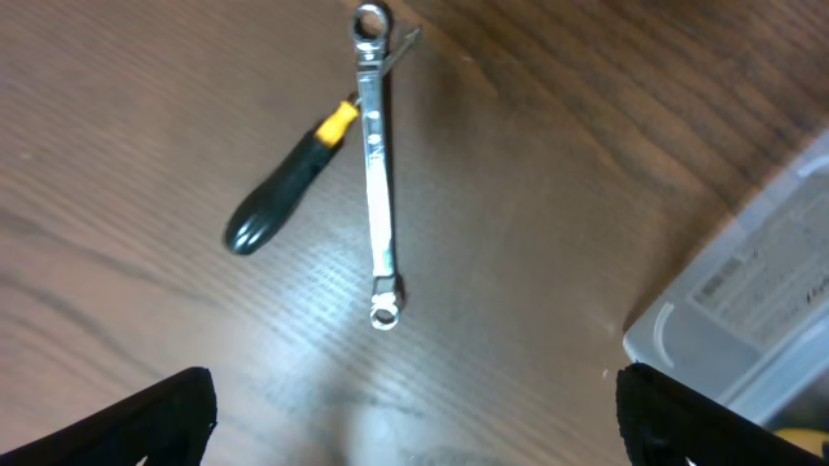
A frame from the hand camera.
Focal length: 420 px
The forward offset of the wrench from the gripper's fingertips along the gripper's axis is 0.162m.
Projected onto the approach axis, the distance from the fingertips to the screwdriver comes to 0.132m.
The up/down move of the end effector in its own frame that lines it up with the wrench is 0.067m up.
